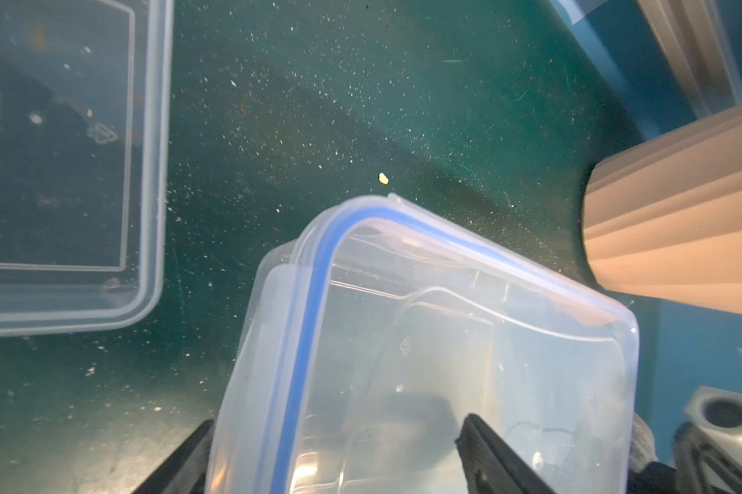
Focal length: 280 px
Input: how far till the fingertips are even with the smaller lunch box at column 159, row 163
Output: 0.068 m.
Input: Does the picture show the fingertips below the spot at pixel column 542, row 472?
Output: No.
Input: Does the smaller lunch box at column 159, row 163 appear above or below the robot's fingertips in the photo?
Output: Above.
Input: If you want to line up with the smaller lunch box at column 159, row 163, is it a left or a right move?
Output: Left.
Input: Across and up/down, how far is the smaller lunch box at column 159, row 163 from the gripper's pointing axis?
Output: Left by 0.080 m, up by 0.068 m.
